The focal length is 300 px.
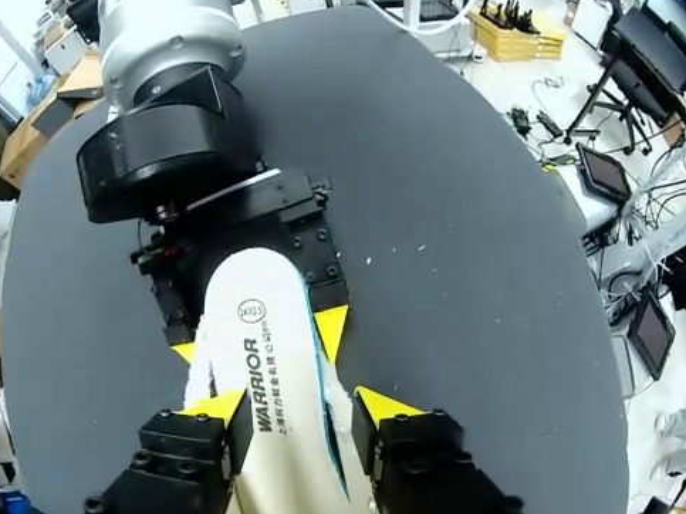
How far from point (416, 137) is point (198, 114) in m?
0.198

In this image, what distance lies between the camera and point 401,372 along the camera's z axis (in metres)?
0.179

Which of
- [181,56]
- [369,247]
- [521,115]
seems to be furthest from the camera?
[521,115]

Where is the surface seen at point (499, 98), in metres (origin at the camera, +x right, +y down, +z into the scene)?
(0.882, -0.877, 1.326)

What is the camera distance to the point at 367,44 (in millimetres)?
309

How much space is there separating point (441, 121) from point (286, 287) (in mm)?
216

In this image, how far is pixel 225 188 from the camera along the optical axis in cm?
14.3

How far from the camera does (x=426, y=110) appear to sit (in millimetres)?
259

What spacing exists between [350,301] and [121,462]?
0.770 ft

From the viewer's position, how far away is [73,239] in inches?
9.15

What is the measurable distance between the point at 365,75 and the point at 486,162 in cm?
15.5

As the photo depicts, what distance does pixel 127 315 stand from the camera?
19.9 cm

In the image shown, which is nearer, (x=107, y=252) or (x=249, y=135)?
(x=249, y=135)

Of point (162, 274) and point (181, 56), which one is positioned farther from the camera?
point (162, 274)

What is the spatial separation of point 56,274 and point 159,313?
0.177 metres

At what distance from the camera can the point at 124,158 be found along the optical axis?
0.078 m

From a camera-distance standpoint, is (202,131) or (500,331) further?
(500,331)

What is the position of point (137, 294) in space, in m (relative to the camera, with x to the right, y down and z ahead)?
(-0.169, 0.029, 0.205)

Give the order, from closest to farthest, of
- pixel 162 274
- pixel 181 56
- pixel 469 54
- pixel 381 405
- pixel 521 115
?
pixel 381 405
pixel 181 56
pixel 162 274
pixel 521 115
pixel 469 54

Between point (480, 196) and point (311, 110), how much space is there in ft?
0.562

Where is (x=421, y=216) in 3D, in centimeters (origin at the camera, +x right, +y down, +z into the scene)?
(5.8, -3.0, 21.7)

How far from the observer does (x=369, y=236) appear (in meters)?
0.213

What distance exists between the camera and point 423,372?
17.8cm
